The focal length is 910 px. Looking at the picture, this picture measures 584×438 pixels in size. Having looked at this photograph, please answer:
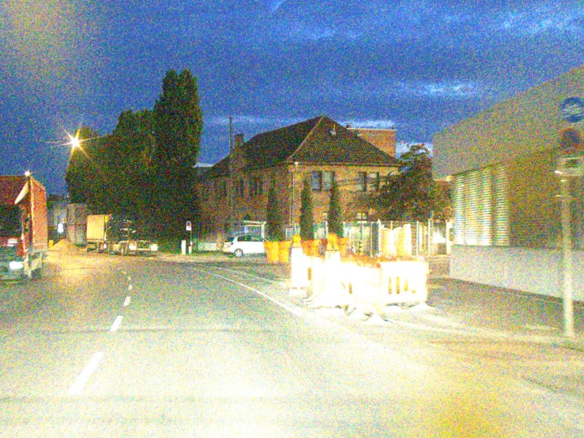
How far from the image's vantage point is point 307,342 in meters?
13.5

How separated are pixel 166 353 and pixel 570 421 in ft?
18.6

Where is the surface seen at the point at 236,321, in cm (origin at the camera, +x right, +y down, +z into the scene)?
(-102, 180, 1665)

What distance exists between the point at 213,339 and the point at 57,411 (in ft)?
19.0

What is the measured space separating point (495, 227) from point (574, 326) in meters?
13.1

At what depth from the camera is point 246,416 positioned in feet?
25.6

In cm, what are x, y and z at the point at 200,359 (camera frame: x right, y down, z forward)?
(-114, 167, 1129)

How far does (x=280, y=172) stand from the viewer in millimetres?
71719

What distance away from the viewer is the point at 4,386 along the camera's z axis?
30.5 ft

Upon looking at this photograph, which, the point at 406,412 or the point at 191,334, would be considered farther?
the point at 191,334

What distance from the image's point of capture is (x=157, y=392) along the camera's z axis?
9.05 m

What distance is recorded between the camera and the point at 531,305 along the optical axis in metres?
20.2

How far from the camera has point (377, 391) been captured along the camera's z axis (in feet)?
30.1

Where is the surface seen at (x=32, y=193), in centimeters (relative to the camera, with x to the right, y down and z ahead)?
(-904, -83, 3123)

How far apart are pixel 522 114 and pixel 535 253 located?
3.66m

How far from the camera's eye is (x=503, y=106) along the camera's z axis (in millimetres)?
26531

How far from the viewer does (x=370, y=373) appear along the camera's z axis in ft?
34.4

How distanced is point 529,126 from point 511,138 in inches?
59.6

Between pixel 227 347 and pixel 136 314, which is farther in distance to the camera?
pixel 136 314

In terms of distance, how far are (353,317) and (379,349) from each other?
5657mm

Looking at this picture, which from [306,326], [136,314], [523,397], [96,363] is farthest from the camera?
[136,314]

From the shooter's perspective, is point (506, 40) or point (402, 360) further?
point (506, 40)

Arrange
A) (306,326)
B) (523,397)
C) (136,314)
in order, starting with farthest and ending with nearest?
(136,314), (306,326), (523,397)
